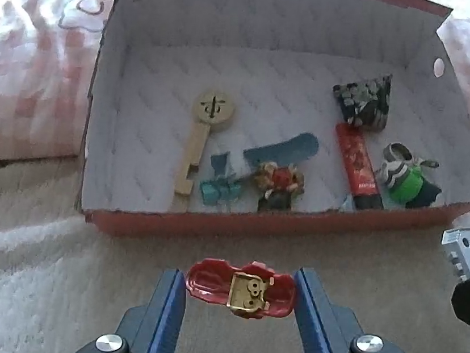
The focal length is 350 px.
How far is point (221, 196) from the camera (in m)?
0.234
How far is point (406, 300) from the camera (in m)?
0.206
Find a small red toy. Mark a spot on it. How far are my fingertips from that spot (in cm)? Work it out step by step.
Where the fingertips would meet: pixel (236, 277), depth: about 13.1 cm
Small red toy: pixel (253, 291), depth: about 11.5 cm
Ahead = object depth - fingertip depth = 11.5 - 13.1 = -1.6 cm
Right of the fingertips: about 0.6 cm
Down from the fingertips: about 0.1 cm
Straight-line distance = sqrt(ahead^2 + right^2 + down^2) = sqrt((-1.6)^2 + 0.6^2 + 0.1^2) = 1.7 cm
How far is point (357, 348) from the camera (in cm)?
7.6
